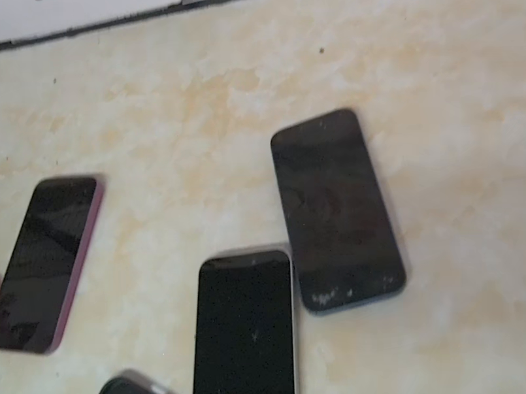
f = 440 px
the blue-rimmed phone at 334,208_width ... 7.0 cm
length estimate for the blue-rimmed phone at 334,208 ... 14.5 cm
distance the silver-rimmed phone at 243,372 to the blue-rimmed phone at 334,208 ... 12.3 cm
